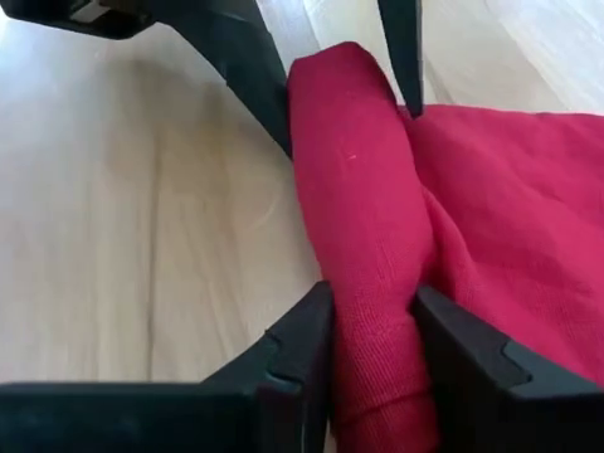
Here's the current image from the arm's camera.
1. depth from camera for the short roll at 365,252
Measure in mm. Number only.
98
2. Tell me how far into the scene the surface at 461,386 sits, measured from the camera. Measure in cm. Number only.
7.0
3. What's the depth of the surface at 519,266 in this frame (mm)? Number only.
114
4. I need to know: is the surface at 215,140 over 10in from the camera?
Nope
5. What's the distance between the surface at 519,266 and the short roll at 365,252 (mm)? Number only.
51
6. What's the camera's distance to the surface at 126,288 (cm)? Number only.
12.7
